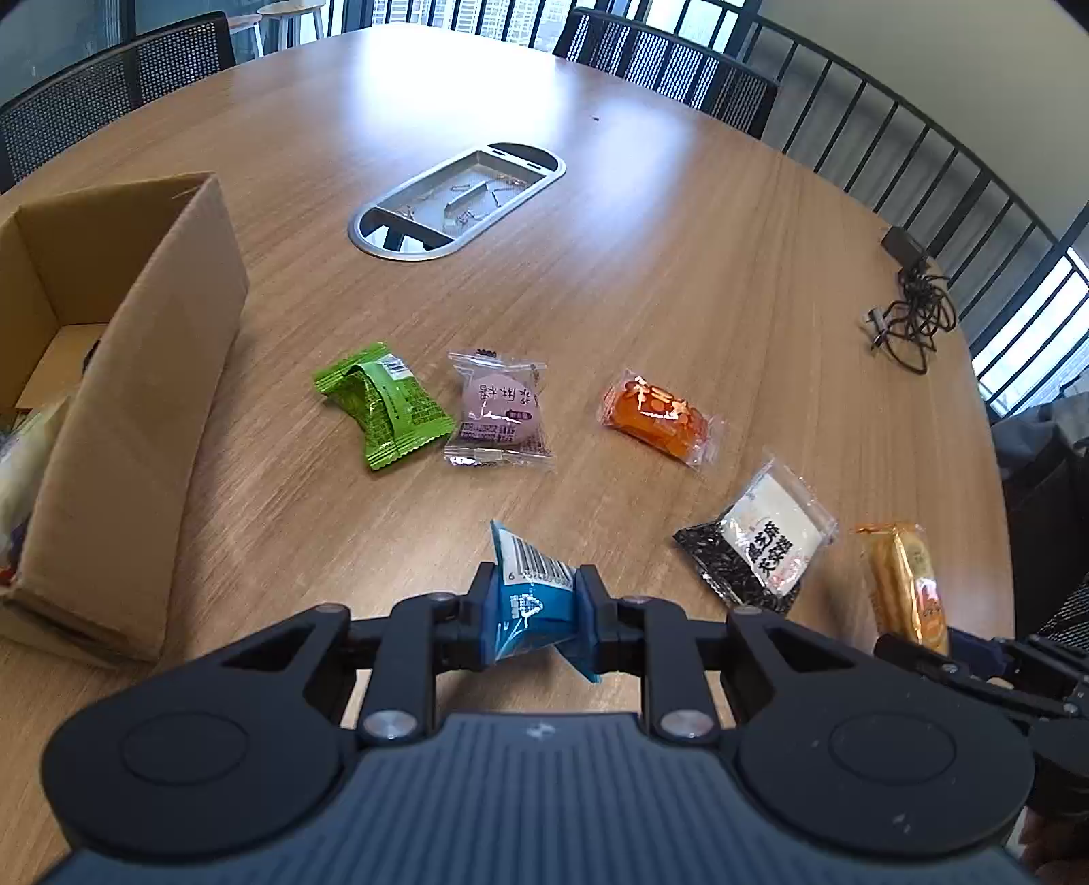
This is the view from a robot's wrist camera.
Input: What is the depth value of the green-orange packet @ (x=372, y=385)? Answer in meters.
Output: Roughly 0.226 meters.
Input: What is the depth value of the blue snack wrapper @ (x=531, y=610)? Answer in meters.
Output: Roughly 0.133 meters.
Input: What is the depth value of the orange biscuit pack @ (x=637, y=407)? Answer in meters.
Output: Roughly 0.264 meters.
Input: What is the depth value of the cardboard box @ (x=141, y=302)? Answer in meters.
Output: Roughly 0.134 meters.
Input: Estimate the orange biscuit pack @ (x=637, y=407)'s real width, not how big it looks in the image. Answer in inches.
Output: Best guess: 1.2 inches.
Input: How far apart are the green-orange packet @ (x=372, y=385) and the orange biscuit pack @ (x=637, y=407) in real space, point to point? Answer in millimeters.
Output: They're about 135 millimeters apart.
